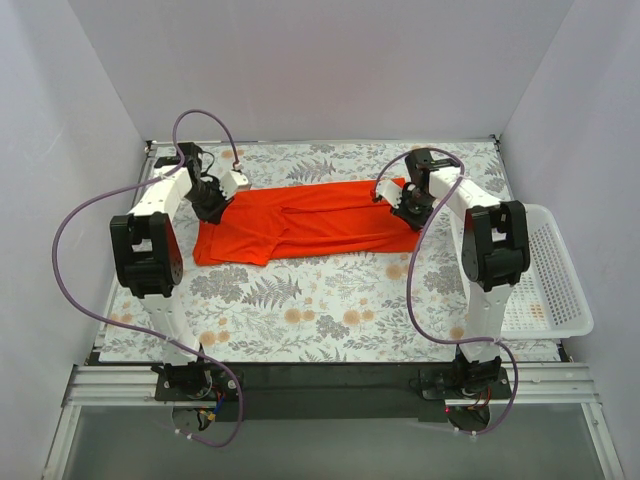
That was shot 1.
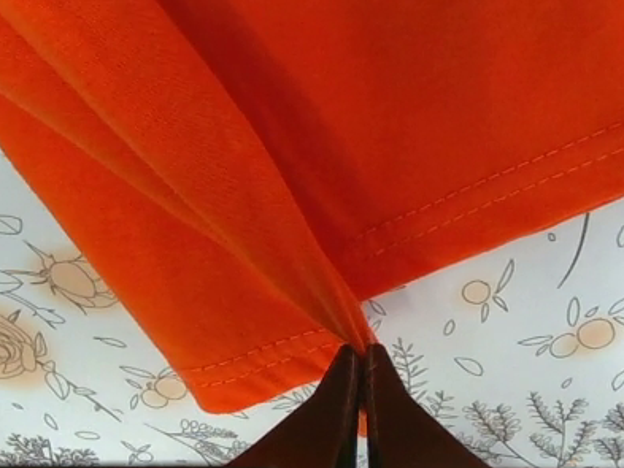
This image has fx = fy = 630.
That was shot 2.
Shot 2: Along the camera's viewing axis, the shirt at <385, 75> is 13.6 centimeters out.
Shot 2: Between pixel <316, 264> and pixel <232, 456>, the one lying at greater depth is pixel <232, 456>.
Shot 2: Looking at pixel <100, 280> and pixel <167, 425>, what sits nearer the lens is pixel <100, 280>.
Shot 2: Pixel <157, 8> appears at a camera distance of 12.1 centimeters.
